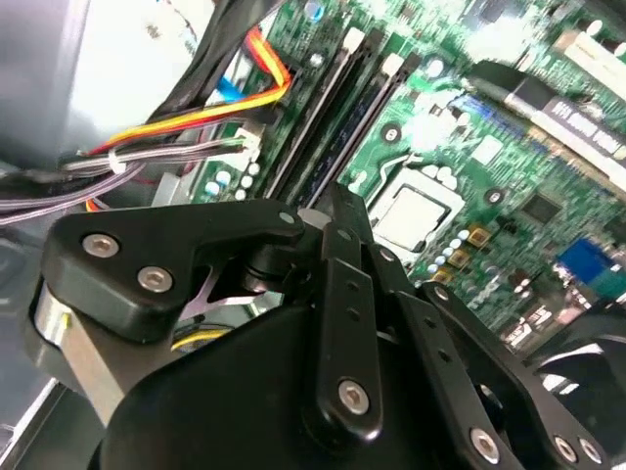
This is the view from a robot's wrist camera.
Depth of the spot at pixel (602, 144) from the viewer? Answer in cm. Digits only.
14.0

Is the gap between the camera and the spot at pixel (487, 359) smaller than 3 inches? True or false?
false

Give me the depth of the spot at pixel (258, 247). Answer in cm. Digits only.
11.0

